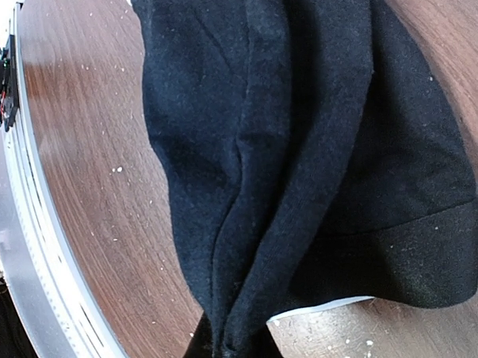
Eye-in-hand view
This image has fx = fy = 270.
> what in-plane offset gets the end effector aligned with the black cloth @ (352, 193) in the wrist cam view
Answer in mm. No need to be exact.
right: 43, up: 42
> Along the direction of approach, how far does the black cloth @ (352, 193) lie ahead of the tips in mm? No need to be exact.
15
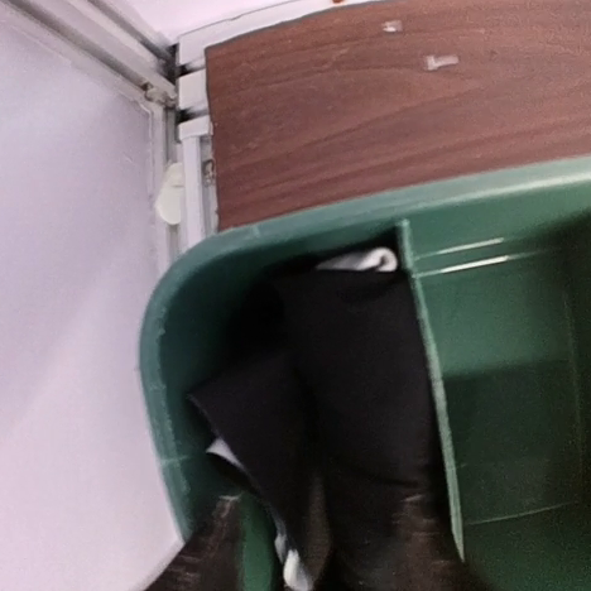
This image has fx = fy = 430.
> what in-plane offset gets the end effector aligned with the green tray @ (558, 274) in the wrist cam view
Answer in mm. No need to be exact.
right: 94, up: 35
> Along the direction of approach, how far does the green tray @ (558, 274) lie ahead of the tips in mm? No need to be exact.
76
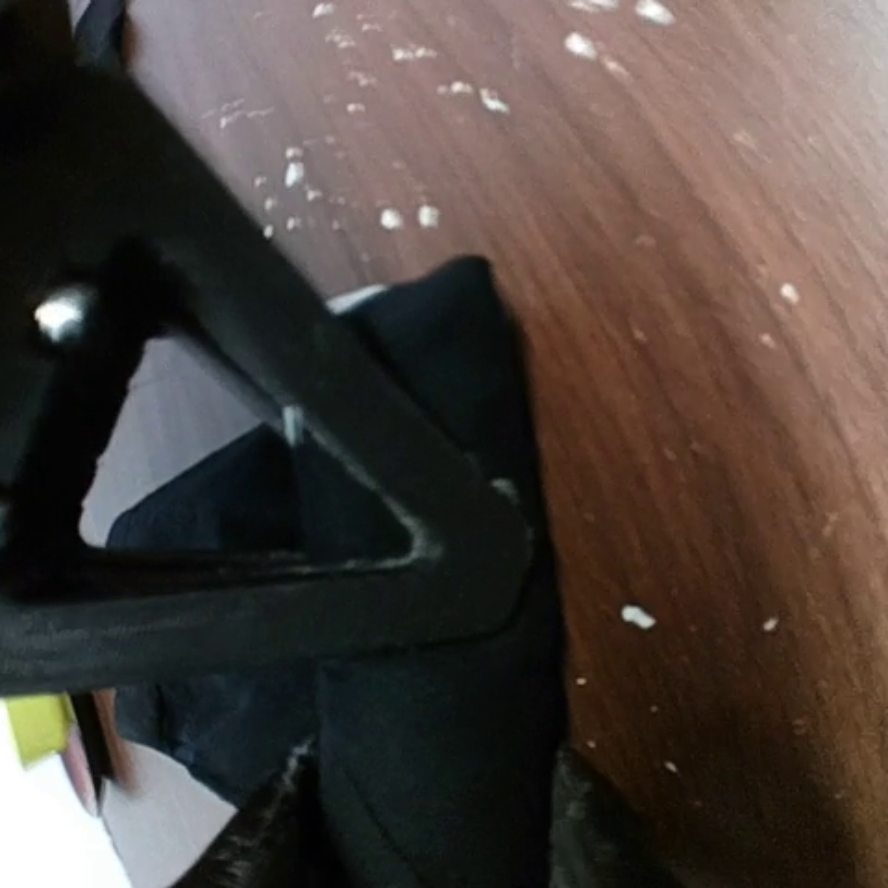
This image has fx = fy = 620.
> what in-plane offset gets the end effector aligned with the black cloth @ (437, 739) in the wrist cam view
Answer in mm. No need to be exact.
right: 1, up: 17
